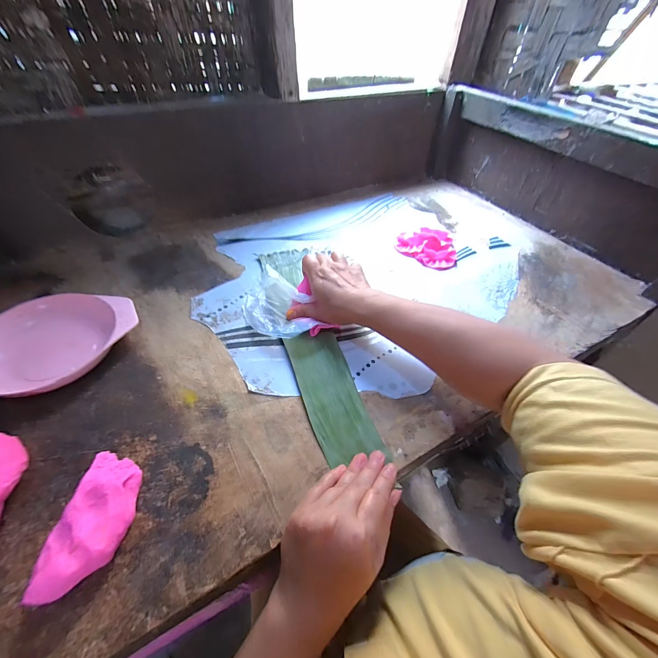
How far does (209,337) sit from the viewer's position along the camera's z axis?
1.341 feet

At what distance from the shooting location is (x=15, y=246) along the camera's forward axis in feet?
1.575

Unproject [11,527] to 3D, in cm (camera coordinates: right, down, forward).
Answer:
(-26.7, 16.6, 26.0)

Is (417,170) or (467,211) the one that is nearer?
(467,211)

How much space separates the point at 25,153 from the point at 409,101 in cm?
66.9

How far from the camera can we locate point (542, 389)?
240mm

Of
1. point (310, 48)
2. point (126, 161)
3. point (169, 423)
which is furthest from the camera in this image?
point (310, 48)

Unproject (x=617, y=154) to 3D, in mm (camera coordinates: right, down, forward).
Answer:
(444, -268, 476)

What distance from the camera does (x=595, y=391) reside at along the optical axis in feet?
0.722

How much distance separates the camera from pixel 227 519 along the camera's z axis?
26.9 cm

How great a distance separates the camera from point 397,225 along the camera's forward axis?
605 mm

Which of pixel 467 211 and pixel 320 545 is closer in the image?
pixel 320 545

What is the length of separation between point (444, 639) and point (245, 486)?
0.602 ft

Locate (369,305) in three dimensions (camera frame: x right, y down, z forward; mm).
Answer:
(47, -28, 362)

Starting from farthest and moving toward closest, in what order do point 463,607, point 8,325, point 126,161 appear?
point 126,161 → point 8,325 → point 463,607

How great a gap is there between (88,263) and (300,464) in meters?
0.461

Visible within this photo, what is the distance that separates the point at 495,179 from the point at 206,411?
0.734 m

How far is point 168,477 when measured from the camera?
291 millimetres

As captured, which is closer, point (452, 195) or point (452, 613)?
point (452, 613)

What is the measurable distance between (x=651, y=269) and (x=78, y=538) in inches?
30.73

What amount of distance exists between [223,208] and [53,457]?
46.2cm

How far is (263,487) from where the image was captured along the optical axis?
0.289m

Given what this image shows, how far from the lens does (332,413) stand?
33.9 centimetres
